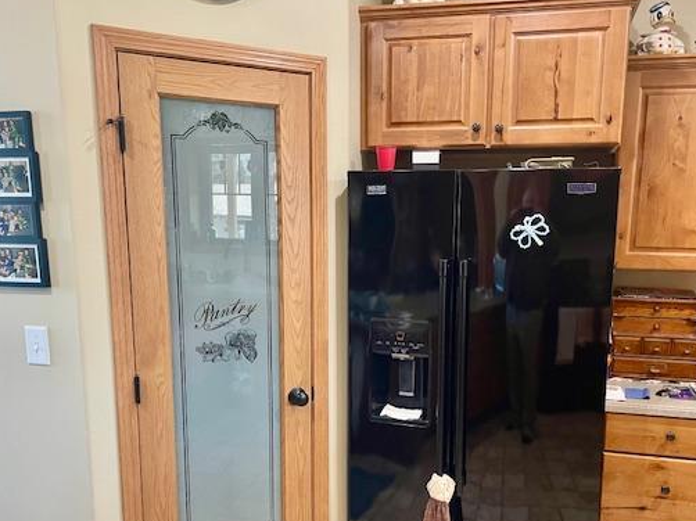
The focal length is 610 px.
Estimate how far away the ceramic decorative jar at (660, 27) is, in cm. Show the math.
Edge pixels: (661, 0), (661, 54)
True span: about 22.1 cm
Span in the image = 54 - 0 = 54 px
Depth = focal length * true span / span in the image = 610 * 22.1 / 54 = 249.6 cm
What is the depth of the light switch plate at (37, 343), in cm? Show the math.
Edge pixels: (36, 325), (38, 365)
True span: about 13.2 cm
Span in the image = sqrt((38 - 36)^2 + (365 - 325)^2) = 40 px
Depth = focal length * true span / span in the image = 610 * 13.2 / 40 = 201.3 cm
